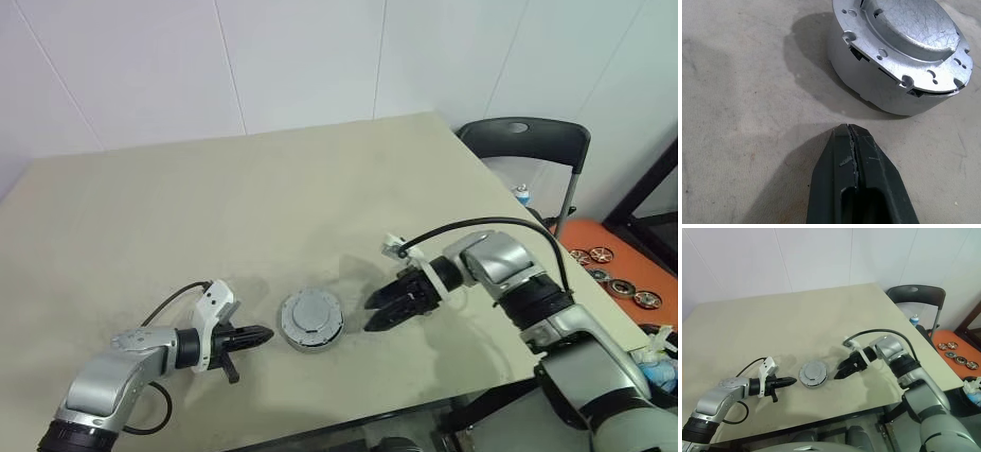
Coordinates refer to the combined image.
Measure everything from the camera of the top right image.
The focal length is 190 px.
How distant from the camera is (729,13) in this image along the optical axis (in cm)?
11.8

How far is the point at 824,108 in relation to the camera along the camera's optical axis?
0.11 metres

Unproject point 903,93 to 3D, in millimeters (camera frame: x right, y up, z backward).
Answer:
(38, 10, -96)

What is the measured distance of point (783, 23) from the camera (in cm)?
12.7

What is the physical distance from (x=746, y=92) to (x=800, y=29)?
0.200 ft

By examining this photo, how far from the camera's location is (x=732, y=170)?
3.16 inches

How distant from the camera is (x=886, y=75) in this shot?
91 mm

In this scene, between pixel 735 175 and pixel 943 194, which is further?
pixel 943 194

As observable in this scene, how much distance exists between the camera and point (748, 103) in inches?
3.76

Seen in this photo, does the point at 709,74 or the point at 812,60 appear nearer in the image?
the point at 709,74

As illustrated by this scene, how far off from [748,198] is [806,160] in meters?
0.03

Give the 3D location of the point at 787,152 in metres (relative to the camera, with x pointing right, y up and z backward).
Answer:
(-0.022, -0.020, -0.091)

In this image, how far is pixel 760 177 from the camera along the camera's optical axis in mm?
82

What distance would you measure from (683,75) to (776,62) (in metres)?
0.05

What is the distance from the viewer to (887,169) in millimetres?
64
